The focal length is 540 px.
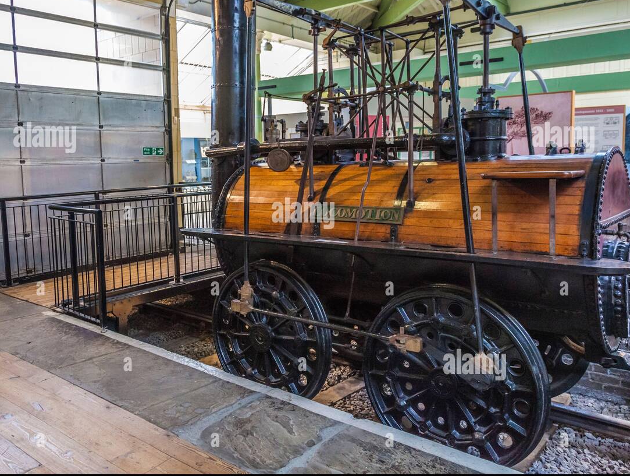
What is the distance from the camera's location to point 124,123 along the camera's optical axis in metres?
9.31

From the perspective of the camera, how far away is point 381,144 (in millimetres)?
3866

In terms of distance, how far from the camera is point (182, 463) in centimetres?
269

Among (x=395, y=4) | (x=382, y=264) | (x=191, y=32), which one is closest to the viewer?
(x=382, y=264)

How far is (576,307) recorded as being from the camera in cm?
312

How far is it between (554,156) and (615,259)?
788 millimetres

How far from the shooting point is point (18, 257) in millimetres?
7720

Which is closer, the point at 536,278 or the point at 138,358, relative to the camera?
the point at 536,278

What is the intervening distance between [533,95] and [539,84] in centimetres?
412

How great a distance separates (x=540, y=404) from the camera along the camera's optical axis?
3.07m

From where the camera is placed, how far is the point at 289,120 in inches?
717

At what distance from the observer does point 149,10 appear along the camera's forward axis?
9656mm

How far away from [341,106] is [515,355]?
2.86 m

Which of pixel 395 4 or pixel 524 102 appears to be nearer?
pixel 524 102

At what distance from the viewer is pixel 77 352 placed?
4.34 metres

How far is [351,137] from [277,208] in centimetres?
85

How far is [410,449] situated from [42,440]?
200 cm

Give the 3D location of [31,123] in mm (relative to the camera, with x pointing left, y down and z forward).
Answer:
(4271, -1718, 7992)

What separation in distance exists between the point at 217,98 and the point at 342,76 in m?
6.80

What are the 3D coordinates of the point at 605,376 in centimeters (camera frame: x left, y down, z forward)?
(-249, 119, 466)

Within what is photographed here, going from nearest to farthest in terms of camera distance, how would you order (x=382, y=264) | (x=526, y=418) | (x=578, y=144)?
1. (x=526, y=418)
2. (x=382, y=264)
3. (x=578, y=144)

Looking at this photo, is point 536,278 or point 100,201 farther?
point 100,201

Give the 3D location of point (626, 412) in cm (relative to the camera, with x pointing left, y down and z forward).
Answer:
(-247, 138, 430)
